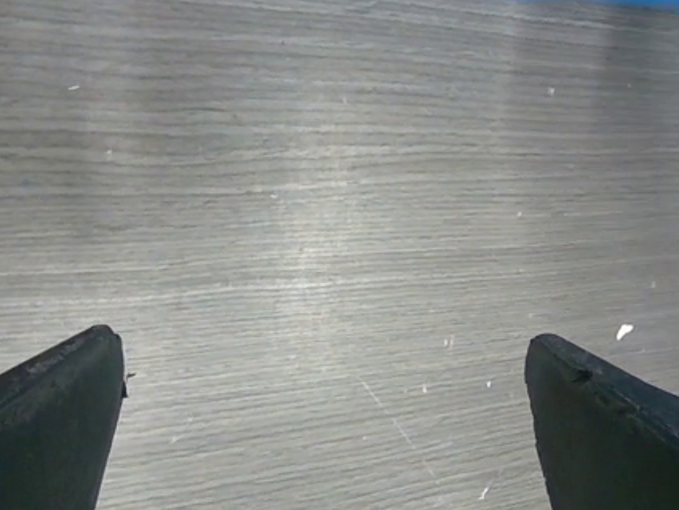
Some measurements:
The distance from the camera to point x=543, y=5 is 278 millimeters.
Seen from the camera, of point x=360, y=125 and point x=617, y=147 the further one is point x=617, y=147.
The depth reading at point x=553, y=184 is 303 millimeters.
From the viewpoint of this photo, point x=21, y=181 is 212 millimeters away.
